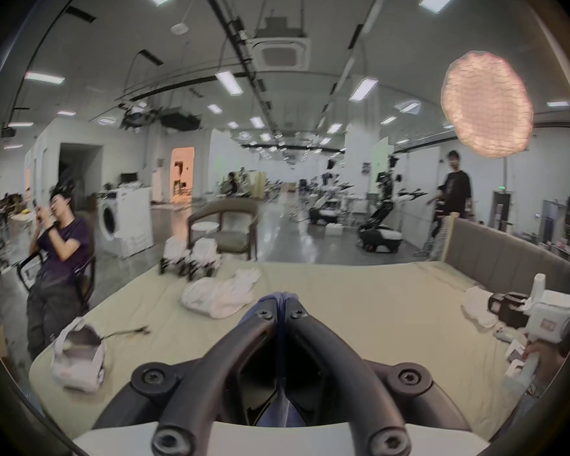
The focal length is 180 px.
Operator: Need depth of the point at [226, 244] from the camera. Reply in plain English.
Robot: 1.42 meters, roughly.
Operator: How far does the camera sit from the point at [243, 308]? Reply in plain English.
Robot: The camera is 0.66 meters from the point at [243, 308].
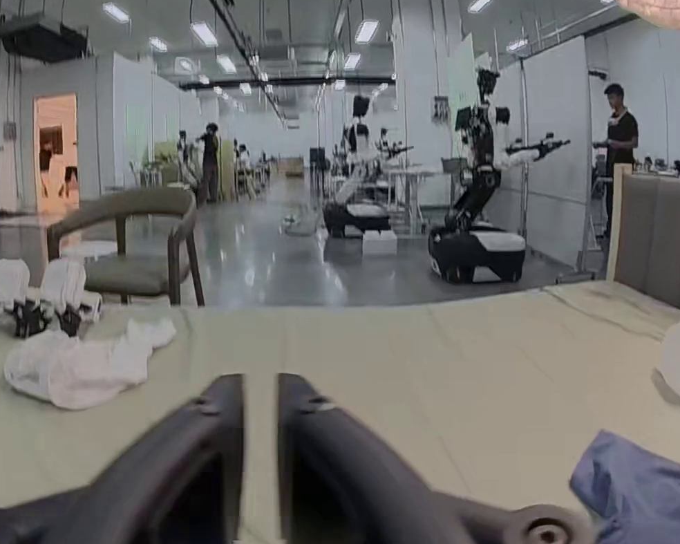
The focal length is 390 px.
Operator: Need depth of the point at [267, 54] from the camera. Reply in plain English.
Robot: 7.27 meters, roughly.
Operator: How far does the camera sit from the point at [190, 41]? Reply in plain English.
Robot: The camera is 6.71 meters from the point at [190, 41].
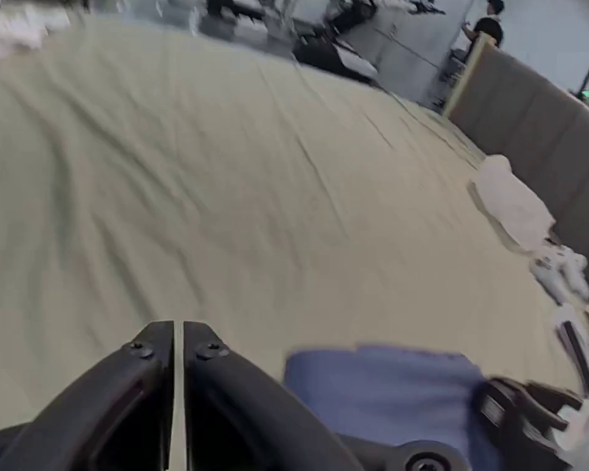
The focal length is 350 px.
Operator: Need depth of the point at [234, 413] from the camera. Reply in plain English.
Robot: 0.07 meters, roughly.
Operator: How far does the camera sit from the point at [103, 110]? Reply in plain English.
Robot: The camera is 0.39 meters from the point at [103, 110].
